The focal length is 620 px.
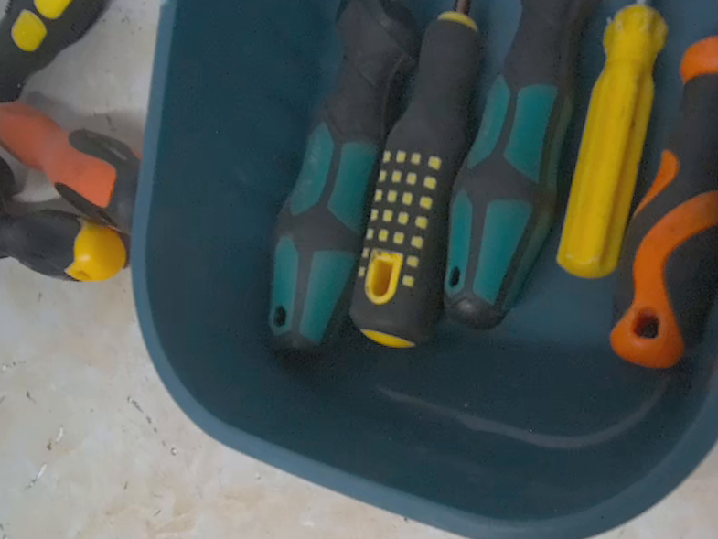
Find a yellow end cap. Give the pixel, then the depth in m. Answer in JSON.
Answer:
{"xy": [99, 255], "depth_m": 0.270}

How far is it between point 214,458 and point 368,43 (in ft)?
0.51

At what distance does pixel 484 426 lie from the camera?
0.19m

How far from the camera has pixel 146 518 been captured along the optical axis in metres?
0.27

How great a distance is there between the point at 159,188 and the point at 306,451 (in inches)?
3.27

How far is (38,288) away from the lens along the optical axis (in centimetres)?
31.6

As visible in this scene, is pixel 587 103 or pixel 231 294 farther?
pixel 231 294

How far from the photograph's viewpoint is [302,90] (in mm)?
228

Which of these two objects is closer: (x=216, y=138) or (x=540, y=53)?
(x=540, y=53)

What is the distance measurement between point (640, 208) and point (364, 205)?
84mm

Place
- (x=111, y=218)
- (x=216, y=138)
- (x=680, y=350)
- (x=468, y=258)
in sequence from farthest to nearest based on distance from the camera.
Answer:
1. (x=111, y=218)
2. (x=216, y=138)
3. (x=468, y=258)
4. (x=680, y=350)

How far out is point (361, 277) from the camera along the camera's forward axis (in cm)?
19.4

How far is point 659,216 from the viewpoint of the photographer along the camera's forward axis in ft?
0.51

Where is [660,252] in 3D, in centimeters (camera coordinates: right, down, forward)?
(7.8, -0.4, 15.2)

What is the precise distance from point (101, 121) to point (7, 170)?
5.1cm

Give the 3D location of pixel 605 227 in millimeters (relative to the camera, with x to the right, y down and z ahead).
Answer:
(69, -11, 168)

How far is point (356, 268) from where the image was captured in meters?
0.20

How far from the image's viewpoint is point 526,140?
0.571ft
